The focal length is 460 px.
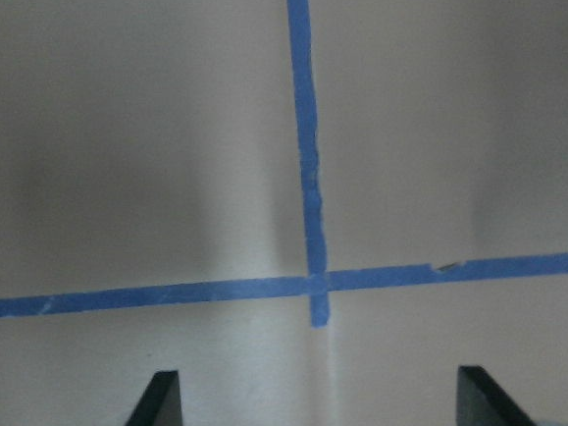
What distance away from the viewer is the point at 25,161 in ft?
0.75

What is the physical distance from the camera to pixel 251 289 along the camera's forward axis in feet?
0.75

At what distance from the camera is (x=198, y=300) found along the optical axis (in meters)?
0.23

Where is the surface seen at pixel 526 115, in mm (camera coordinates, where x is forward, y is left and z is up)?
(213, -113, 45)

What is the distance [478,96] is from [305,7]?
3.55 inches

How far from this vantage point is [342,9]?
21.1 centimetres

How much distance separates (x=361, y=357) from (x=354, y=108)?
0.12 m

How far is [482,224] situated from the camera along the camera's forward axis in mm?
219

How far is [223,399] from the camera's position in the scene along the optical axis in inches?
9.25

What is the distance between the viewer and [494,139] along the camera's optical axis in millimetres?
214

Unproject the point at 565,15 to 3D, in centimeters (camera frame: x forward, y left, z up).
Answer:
(20.7, -12.8, 9.0)

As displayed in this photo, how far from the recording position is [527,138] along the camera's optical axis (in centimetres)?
21.4

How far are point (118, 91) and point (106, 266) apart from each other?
0.09 meters

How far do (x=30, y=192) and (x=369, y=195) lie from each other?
0.17m

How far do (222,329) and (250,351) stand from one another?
0.02 m

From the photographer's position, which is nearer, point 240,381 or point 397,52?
point 397,52

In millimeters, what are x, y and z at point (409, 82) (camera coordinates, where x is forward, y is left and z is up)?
(213, -59, 61)

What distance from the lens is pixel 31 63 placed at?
22.2 cm

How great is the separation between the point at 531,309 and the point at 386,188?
0.304 feet
